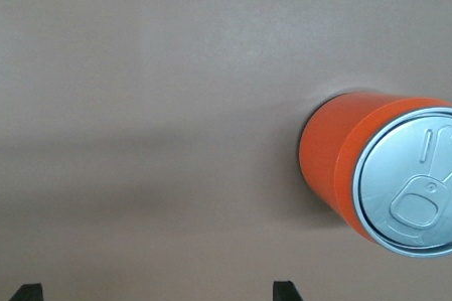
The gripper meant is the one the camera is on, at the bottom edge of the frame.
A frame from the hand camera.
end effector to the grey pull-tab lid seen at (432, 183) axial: 24.6 cm
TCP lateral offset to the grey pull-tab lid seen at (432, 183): right by 27.7 cm
